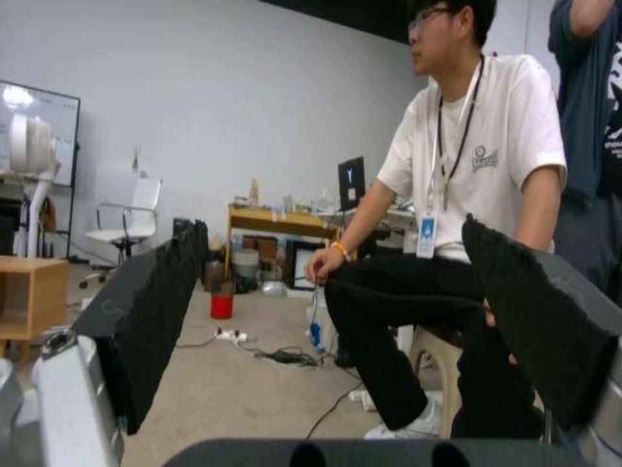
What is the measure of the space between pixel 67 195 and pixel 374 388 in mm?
4511

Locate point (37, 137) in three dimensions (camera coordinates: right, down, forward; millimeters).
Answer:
(-1669, -426, 1911)

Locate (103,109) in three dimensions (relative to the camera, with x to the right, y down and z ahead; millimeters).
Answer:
(-2758, -1208, 4158)

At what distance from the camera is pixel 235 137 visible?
15.182 feet

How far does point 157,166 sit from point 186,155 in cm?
39.6

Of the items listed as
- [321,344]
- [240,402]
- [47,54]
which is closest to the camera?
[240,402]

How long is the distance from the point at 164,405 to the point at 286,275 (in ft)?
8.758

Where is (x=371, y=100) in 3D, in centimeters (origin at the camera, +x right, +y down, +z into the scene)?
(100.4, -164.7, 529.5)

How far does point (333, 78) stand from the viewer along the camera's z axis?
5114 millimetres

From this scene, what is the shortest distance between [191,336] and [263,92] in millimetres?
3394

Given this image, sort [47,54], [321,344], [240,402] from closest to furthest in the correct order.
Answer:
[240,402], [321,344], [47,54]

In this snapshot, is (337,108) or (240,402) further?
(337,108)

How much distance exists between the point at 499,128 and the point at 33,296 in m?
1.881

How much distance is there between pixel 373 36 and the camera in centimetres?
535.9

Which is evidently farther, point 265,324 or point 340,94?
point 340,94

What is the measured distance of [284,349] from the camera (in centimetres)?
210.4

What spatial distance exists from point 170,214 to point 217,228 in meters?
0.645

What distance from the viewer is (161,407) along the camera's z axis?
132.3cm

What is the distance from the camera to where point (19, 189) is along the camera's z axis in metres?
2.585

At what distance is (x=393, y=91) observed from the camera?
5.427 m

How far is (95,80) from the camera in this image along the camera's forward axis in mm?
4148

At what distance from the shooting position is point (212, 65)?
458.1cm

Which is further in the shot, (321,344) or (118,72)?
(118,72)
